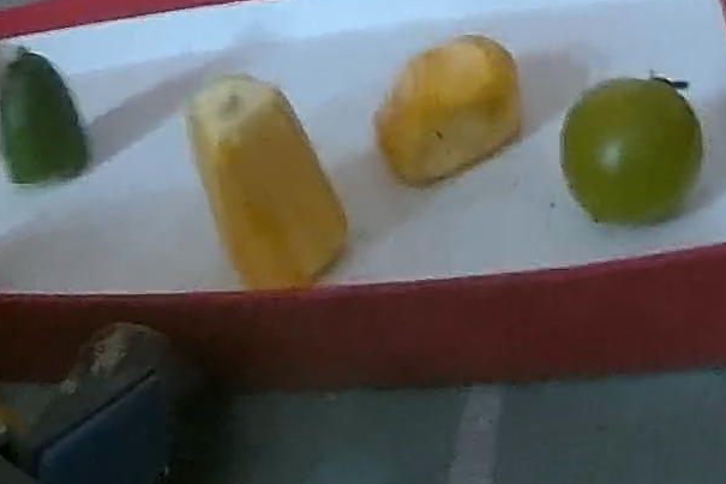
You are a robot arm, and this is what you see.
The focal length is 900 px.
For someone facing the lens head-on, which arm, left or right, could reach the green round fruit at pixel 628,141 without crossing their body?
(a) right
(b) left
b
Suppose the image is mirrored so that its top and bottom trade places. Is the green round fruit at pixel 628,141 then on the left or right side?
(a) right
(b) left
a
